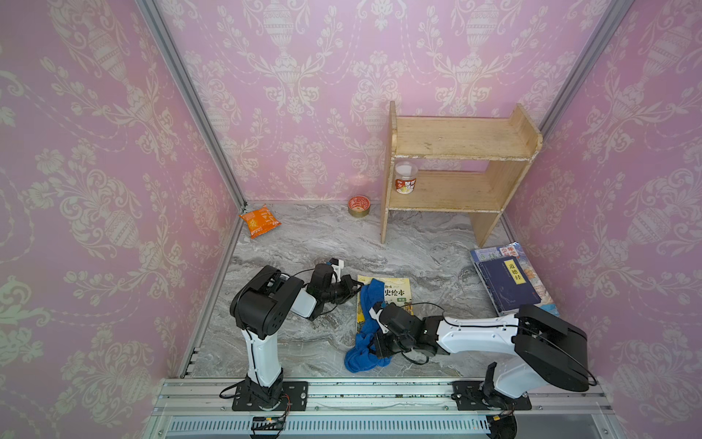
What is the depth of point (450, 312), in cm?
90.4
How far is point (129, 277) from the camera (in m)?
0.67
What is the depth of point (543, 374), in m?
0.46
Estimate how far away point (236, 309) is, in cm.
51.3
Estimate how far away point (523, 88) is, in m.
0.89
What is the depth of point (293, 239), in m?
1.10
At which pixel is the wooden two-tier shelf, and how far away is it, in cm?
(517, 139), 81.0 cm
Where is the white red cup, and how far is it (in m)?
(406, 172), 0.949 m
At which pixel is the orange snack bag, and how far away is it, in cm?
(260, 221), 111.5 cm
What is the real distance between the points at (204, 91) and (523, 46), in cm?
100.0
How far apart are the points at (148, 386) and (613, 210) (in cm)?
133.8
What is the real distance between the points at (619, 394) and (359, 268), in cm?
78.8
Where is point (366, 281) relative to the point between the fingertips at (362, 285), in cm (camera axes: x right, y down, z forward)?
1.4, -1.4, 0.3
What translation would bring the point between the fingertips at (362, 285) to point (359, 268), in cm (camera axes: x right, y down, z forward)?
-1.0, -5.0, 5.4
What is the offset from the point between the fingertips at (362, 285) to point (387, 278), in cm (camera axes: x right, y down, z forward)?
8.9, -1.9, 2.7
